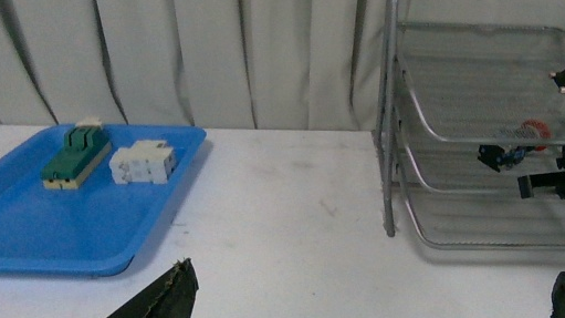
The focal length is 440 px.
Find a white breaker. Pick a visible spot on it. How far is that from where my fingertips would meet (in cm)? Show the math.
Where the fingertips would meet: at (365, 267), depth: about 10.2 cm
White breaker: at (143, 163), depth: about 60.0 cm
Forward = object depth - fingertip depth = 60.0 - 10.2 = 49.8 cm
Right of the fingertips: about -26.0 cm
Down from the fingertips: about -3.6 cm
Straight-line distance = sqrt(forward^2 + right^2 + down^2) = sqrt(49.8^2 + (-26.0)^2 + (-3.6)^2) = 56.3 cm
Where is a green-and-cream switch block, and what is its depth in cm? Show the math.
Location: (76, 152)
Edges: (48, 189), (101, 128)
Span in pixels = sqrt((101 - 48)^2 + (189 - 128)^2) = 81 px
Physical span: about 11.8 cm
Depth = focal length * physical span / span in pixels = 440 * 11.8 / 81 = 64.1 cm
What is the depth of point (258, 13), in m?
0.637
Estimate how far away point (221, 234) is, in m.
0.523
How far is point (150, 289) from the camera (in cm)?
8.7
